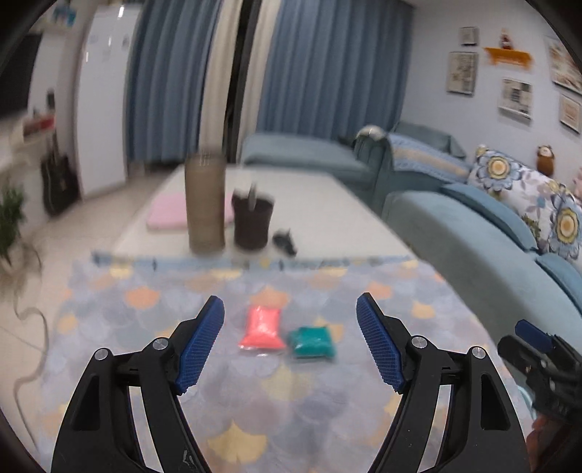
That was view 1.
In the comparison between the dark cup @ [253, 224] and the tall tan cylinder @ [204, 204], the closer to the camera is the tall tan cylinder.
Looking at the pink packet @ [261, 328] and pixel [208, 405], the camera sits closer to pixel [208, 405].
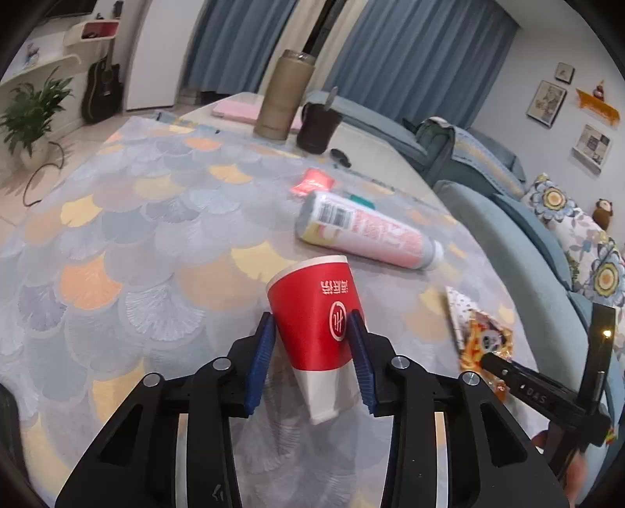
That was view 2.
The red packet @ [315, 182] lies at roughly 292 mm from the camera.
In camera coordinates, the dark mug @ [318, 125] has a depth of 414 mm.
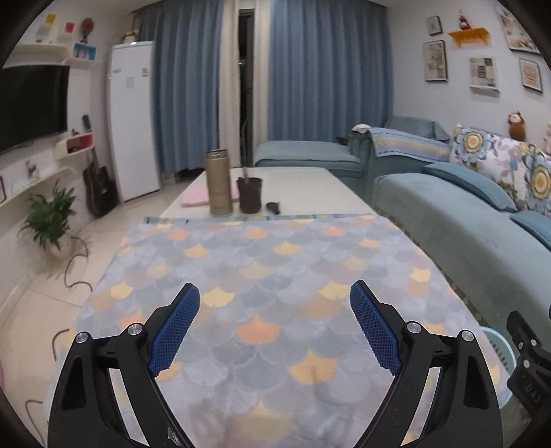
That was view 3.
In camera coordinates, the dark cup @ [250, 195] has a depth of 594 mm.
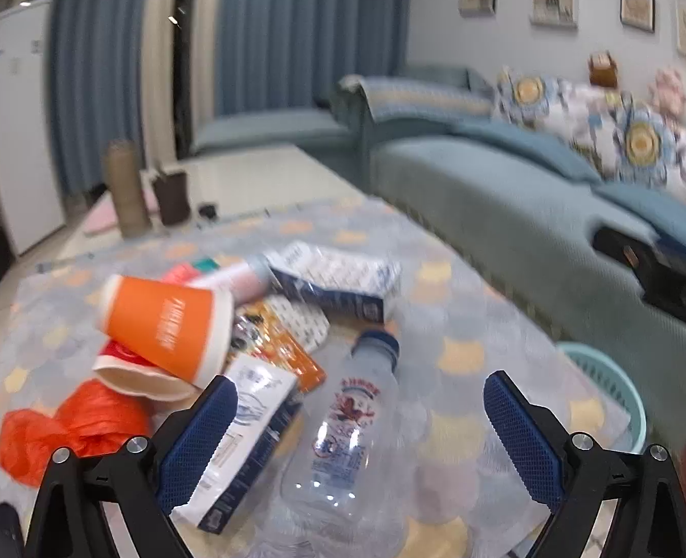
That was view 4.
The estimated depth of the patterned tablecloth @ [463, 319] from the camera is 331 mm.
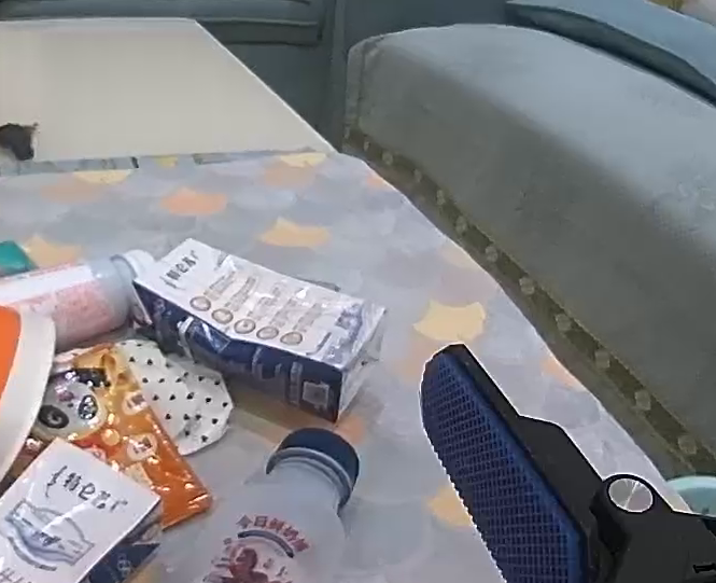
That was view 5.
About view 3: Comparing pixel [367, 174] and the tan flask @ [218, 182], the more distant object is pixel [367, 174].
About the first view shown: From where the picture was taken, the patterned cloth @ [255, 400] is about 193 mm away.
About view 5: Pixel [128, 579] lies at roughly 252 mm from the camera.
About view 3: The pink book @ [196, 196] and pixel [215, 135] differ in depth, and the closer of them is the pink book @ [196, 196].
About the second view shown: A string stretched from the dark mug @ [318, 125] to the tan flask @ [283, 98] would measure 89 mm.
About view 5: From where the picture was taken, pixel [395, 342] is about 429 mm away.
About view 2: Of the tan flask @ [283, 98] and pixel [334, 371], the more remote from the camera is the tan flask @ [283, 98].
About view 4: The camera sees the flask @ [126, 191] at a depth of 450 mm.
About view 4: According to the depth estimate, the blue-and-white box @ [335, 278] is 309 mm from the camera.
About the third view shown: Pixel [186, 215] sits 610 mm from the camera.
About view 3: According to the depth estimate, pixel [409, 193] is 840 mm from the camera.
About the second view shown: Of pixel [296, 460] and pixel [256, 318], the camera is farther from pixel [256, 318].
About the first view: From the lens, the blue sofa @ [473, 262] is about 570 mm away.
